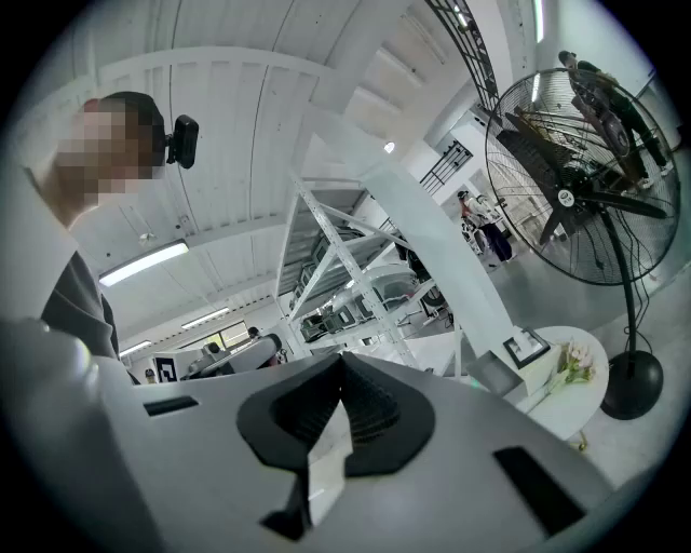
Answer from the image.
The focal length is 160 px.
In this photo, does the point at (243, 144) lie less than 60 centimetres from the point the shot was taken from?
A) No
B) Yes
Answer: A
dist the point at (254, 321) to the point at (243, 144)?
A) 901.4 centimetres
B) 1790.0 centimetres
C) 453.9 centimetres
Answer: C
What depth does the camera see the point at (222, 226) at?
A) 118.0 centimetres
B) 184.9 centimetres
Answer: B
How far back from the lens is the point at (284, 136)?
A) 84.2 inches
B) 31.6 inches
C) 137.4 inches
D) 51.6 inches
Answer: D
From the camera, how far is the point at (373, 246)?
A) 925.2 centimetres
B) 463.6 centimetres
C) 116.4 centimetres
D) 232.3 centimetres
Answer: C
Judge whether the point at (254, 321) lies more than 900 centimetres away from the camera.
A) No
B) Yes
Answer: A
